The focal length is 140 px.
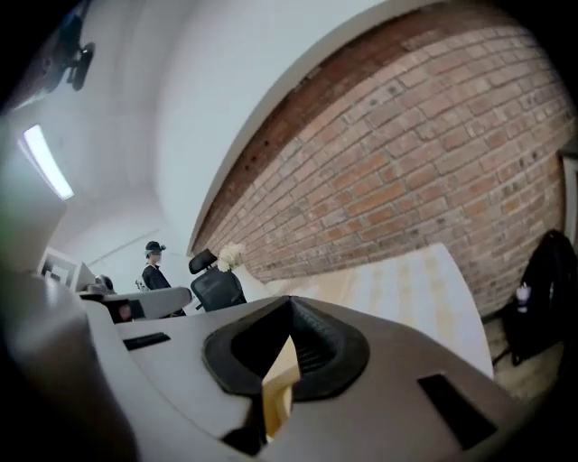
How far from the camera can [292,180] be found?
616 millimetres

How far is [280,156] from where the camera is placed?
59.8 cm

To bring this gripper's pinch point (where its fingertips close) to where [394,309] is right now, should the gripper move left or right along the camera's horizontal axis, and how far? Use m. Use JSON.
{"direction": "right", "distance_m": 0.219}

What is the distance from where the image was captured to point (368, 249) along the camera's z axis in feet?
1.775

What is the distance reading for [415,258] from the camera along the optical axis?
0.952 ft

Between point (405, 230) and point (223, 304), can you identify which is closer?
point (405, 230)

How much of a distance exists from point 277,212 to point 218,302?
1.211 meters

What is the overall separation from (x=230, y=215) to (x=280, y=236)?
0.482 m

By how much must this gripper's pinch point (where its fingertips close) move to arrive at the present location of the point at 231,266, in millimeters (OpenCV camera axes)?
(-222, 91, 392)

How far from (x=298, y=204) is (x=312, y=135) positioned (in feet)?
1.022

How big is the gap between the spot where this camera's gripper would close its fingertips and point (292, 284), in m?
0.543

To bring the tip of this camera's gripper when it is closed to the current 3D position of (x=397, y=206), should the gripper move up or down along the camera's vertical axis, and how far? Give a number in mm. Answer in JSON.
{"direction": "up", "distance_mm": 140}

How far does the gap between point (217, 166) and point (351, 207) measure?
704 millimetres

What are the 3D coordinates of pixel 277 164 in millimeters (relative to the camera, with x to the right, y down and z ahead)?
(-60, -317, 623)

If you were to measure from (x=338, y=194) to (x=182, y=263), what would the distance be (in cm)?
286.8

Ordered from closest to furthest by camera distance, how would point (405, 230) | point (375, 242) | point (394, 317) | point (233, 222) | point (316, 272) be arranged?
point (394, 317) → point (405, 230) → point (375, 242) → point (316, 272) → point (233, 222)

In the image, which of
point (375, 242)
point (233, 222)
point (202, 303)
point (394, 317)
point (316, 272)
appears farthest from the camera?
point (202, 303)

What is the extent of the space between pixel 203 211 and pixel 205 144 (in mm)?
593

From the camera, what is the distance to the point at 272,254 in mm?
916

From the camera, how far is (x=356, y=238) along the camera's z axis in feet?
1.824

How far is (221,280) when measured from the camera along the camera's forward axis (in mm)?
1315

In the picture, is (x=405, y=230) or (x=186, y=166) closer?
(x=405, y=230)

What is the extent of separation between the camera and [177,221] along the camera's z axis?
1.460m

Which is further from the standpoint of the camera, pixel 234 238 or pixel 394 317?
pixel 234 238

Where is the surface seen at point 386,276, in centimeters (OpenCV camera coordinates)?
(26.1, 12.6, 31.2)

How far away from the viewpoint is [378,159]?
39.7cm

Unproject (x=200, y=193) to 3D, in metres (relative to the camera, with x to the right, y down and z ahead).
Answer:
(-0.650, -0.262, 0.862)
